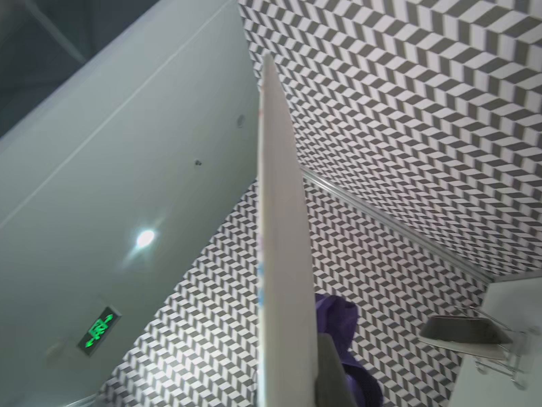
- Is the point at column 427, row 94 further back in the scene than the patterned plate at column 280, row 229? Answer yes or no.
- yes
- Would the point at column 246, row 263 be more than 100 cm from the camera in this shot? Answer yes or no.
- no
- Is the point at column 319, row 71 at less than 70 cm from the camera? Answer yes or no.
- yes
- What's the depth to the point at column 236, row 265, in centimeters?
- 81.9 cm, roughly.
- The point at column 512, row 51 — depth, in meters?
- Maybe 0.289 m.
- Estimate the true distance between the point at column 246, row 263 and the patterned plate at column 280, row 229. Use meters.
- My estimate is 0.780 m.
